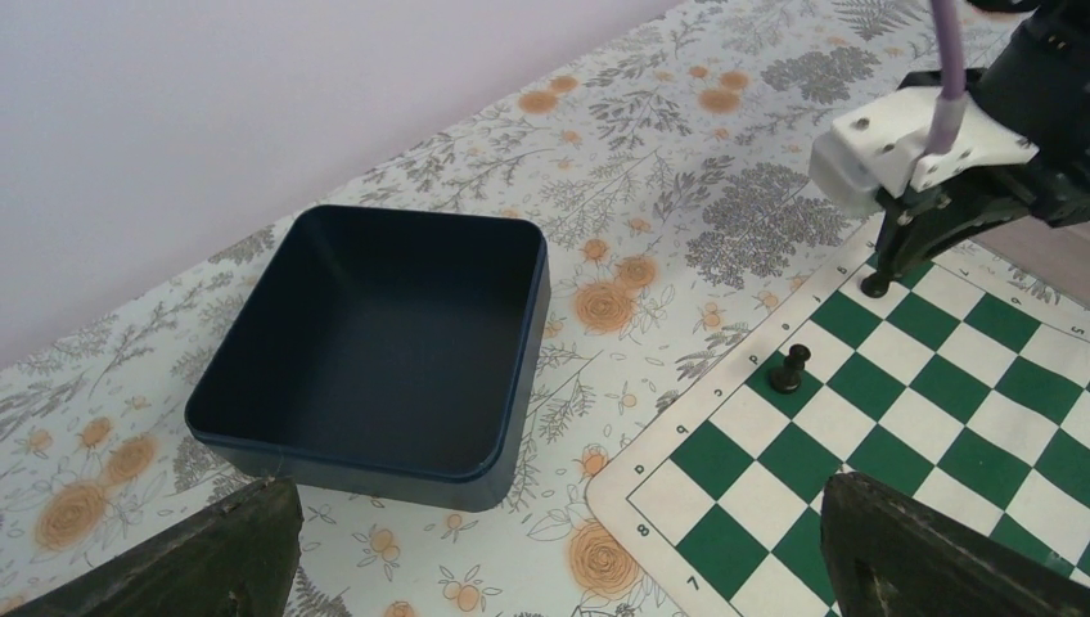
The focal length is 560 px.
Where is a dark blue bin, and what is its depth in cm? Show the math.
Pixel: (361, 397)
Edge pixels: (344, 489), (391, 209)
Apparent size = √((391 - 344)² + (489 - 209)²) = 284 px
Physical size ≈ 19.4 cm
Distance from the camera = focal length × physical size / apparent size = 560 × 19.4 / 284 = 38.3 cm
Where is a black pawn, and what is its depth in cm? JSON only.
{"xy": [784, 375], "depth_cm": 35.2}
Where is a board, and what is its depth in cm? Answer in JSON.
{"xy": [940, 401], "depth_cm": 34.8}
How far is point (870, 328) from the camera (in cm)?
38.4
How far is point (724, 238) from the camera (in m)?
0.442
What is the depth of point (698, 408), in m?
0.356
